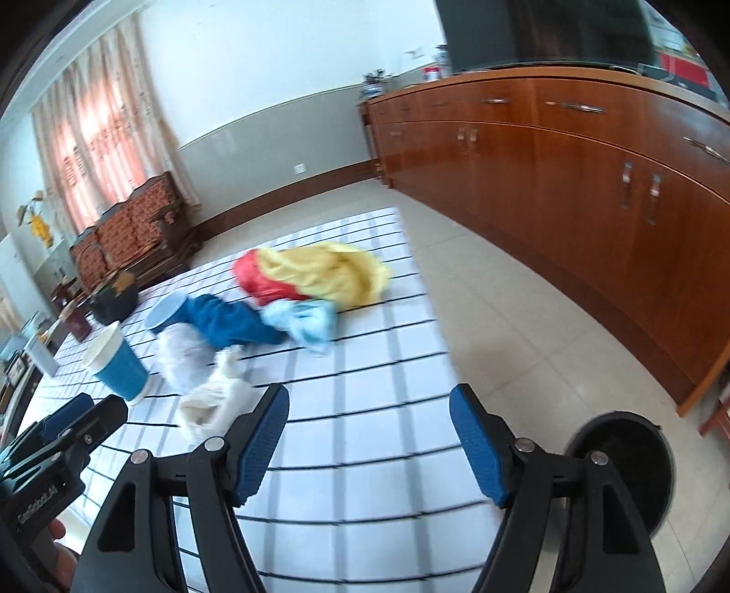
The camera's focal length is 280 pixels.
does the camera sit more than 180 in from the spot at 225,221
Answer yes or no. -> no
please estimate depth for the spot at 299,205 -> Maybe 237.7 cm.
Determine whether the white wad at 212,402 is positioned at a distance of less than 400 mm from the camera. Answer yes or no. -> yes
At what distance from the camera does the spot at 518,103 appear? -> It's roughly 61.0 cm from the lens.
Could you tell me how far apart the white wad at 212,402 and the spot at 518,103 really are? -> Best guess: 106.8 cm.
